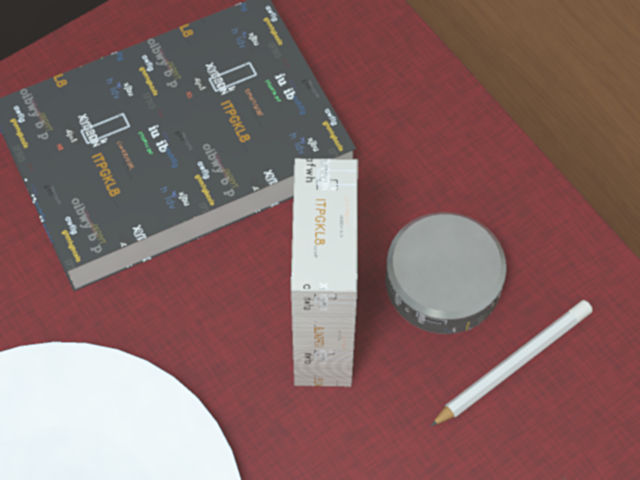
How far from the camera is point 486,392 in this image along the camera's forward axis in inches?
41.13

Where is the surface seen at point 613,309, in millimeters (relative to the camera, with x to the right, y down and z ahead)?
(213, 51, 1080)

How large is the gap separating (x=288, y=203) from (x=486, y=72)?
0.871 metres

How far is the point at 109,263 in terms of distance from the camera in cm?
107.7

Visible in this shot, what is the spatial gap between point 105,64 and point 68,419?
10.90 inches

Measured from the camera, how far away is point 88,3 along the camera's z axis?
1469mm

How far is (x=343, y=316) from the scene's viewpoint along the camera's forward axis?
94.3cm

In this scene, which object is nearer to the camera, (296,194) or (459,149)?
(296,194)

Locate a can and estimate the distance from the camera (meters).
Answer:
(445, 272), 1.054 meters

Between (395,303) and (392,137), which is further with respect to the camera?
(392,137)

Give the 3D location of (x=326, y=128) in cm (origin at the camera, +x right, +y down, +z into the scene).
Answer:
(0.5, -8.3, 110.7)

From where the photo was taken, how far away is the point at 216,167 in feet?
3.583

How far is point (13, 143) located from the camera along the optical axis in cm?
110.1

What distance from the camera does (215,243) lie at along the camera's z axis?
1103mm

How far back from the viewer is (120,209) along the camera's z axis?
107.6cm

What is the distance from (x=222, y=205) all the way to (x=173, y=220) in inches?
1.46

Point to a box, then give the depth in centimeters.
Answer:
(324, 271), 91.4 centimeters

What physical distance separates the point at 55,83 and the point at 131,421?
271 millimetres

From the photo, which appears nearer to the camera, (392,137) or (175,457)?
(175,457)
